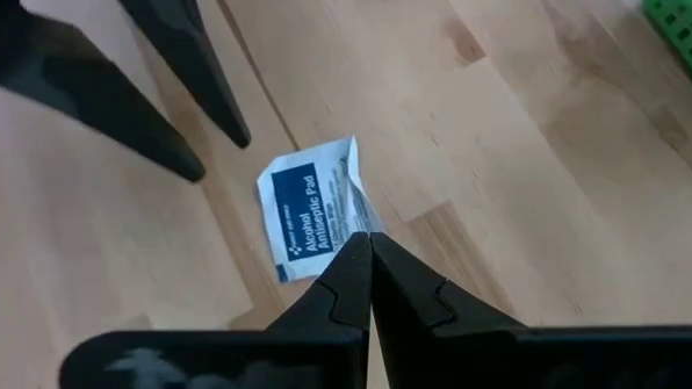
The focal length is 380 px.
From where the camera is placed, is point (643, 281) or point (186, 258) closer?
point (643, 281)

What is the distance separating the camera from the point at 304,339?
0.116 feet

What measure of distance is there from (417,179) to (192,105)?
105mm

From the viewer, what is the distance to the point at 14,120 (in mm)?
180

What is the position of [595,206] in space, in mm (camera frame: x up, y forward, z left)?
(-4, 140, -92)

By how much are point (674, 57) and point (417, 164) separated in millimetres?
105

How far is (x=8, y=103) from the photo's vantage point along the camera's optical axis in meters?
0.182

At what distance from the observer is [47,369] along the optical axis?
158mm

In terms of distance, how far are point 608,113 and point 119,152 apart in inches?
8.09

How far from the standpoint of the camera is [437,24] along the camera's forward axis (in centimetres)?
15.9

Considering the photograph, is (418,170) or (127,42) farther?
(127,42)

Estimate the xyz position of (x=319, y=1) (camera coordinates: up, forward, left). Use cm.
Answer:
(8.6, 16.8, 1.2)

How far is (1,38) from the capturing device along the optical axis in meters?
0.093

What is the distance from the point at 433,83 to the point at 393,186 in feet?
0.151

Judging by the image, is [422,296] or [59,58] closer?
[422,296]

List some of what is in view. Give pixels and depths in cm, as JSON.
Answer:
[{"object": "small white packet", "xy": [317, 208], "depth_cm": 15.3}]

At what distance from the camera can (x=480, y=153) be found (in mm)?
148

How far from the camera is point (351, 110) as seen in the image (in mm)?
158
